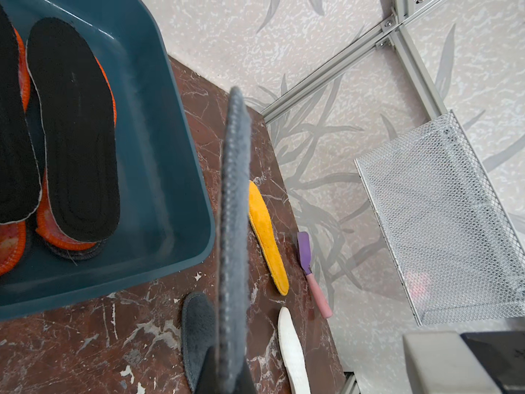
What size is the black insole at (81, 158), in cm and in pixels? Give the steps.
True size ~ 23.1 cm
Endpoints: (60, 20), (94, 241)
Size in the image = sqrt((94 - 60)**2 + (241 - 20)**2) = 224 px
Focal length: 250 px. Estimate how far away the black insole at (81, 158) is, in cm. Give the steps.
Depth = focal length * true size / size in the image = 250 * 23.1 / 224 = 25.8 cm
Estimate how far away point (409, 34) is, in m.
0.574
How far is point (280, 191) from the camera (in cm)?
67.4
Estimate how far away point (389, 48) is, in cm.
60.1
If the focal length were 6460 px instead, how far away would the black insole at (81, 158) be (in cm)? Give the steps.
Depth = focal length * true size / size in the image = 6460 * 23.1 / 224 = 666.2 cm
